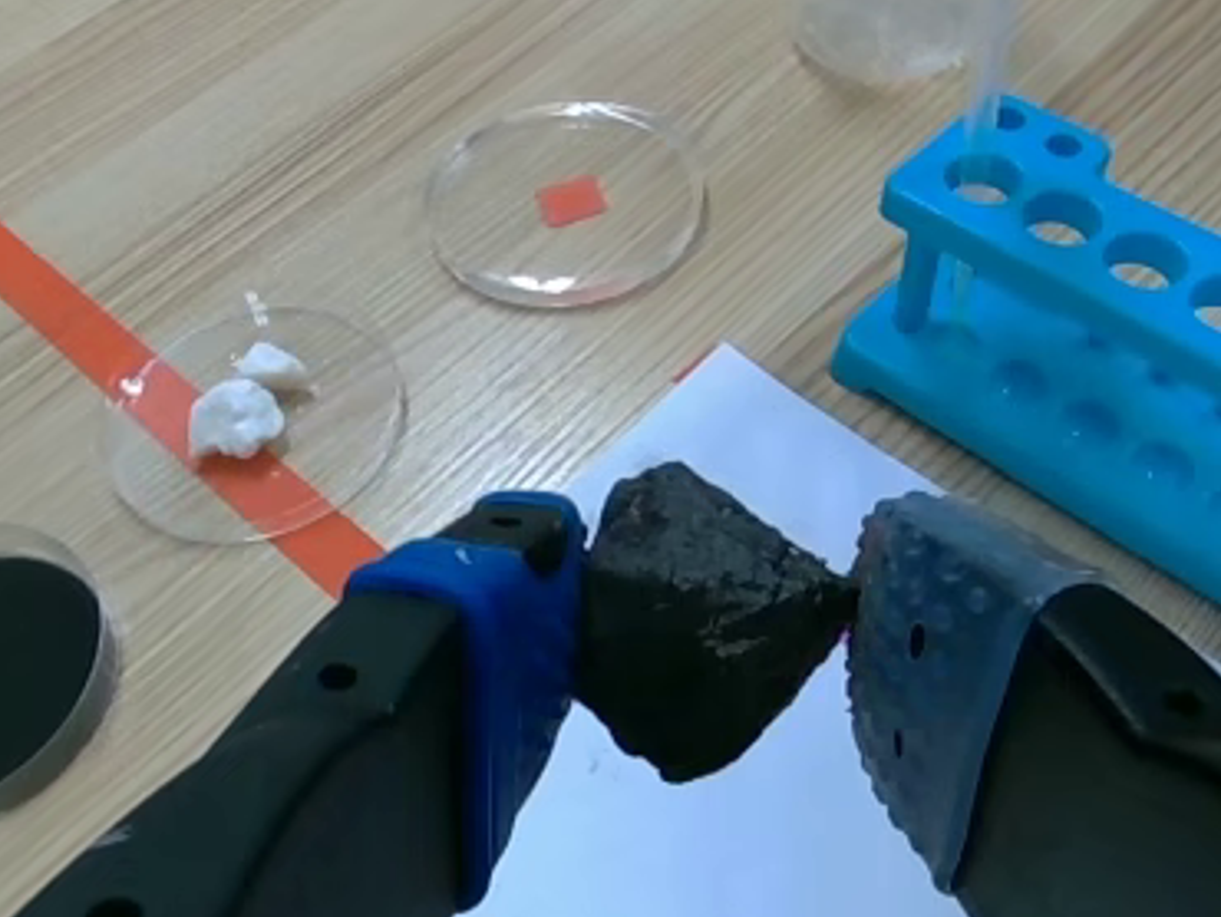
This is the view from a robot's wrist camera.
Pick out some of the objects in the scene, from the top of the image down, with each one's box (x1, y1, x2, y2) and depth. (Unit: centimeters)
petri dish: [426, 102, 706, 307], 42.9 cm
petri dish: [102, 294, 406, 544], 38.3 cm
white chunk: [238, 340, 310, 396], 38.5 cm
white chunk: [188, 379, 284, 458], 37.2 cm

